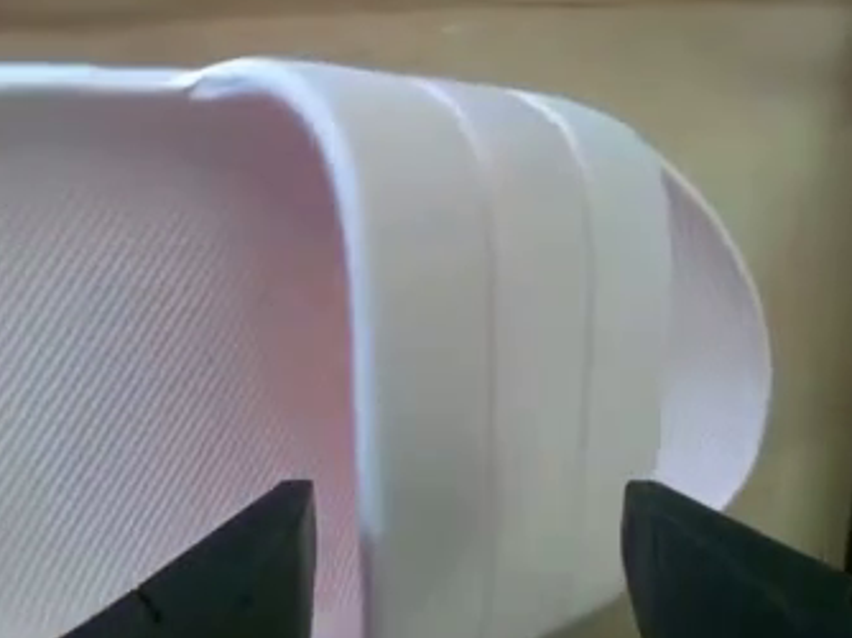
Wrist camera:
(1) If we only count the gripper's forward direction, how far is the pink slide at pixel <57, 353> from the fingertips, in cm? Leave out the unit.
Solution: 4.1
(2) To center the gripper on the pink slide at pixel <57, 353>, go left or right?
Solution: left
